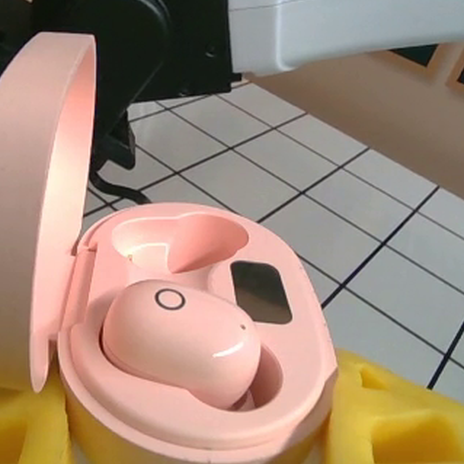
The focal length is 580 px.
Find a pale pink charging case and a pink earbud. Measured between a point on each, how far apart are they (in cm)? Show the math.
Pale pink charging case: pixel (12, 310), depth ≈ 6.5 cm
Pink earbud: pixel (173, 335), depth ≈ 7.3 cm
Difference across the image ≈ 1.9 cm
Depth difference = 7.3 - 6.5 = 0.8 cm
Total distance = √(difference across the image² + depth difference²) = √(1.9² + 0.8²) = 2.1 cm
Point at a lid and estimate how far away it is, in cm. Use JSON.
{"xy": [25, 186], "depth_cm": 6.4}
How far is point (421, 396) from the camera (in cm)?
7.3
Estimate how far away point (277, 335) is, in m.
0.082
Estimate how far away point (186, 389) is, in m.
0.071
